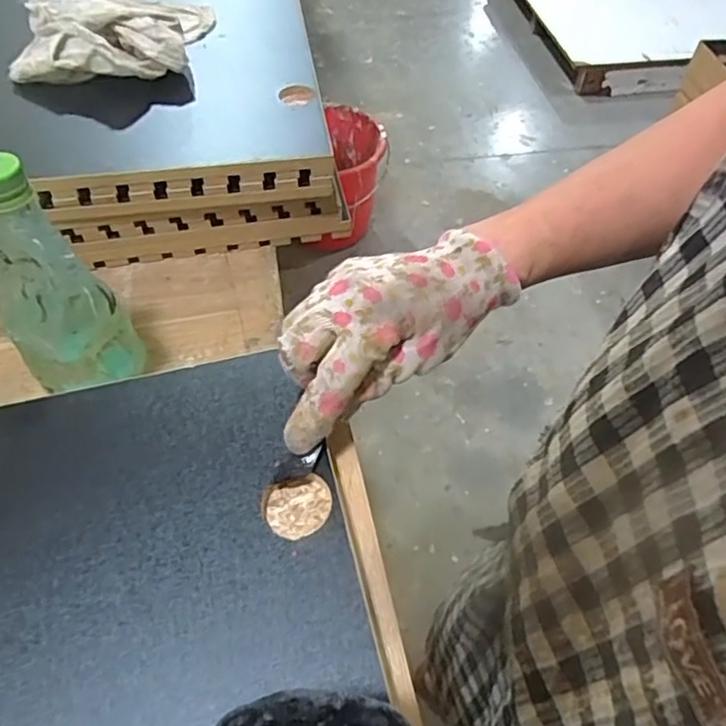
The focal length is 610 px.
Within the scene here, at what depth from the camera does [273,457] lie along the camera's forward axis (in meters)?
0.329

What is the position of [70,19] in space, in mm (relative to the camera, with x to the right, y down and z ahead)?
(-268, -315, 556)

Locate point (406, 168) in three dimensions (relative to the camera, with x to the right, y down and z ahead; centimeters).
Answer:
(13.7, -61.2, 188.1)

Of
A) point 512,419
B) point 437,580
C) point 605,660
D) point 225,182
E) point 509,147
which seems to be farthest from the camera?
point 509,147

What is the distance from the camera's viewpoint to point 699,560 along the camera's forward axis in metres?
0.195

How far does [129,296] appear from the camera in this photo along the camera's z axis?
56.3cm

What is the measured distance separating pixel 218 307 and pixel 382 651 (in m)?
0.345

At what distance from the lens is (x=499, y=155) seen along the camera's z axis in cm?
195.5

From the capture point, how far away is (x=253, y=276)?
580mm

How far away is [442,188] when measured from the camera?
1844 millimetres

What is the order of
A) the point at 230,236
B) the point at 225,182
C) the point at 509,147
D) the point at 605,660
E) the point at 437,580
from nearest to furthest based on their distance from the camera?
the point at 605,660 < the point at 225,182 < the point at 230,236 < the point at 437,580 < the point at 509,147

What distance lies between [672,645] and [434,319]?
172 mm

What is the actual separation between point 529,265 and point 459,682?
379 mm

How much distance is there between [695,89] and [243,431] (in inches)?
59.24

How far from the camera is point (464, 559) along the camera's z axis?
1.207 m

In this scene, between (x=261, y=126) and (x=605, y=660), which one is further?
(x=261, y=126)

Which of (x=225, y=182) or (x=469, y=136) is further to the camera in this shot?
(x=469, y=136)

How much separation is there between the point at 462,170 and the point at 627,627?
1.823 meters

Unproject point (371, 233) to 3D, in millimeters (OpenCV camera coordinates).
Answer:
(23, -374, 1746)

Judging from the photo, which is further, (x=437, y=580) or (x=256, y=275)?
(x=437, y=580)

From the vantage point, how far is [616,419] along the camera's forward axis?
24.4 centimetres

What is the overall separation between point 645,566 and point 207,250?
47.9 cm

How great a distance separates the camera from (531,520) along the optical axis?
0.290 m
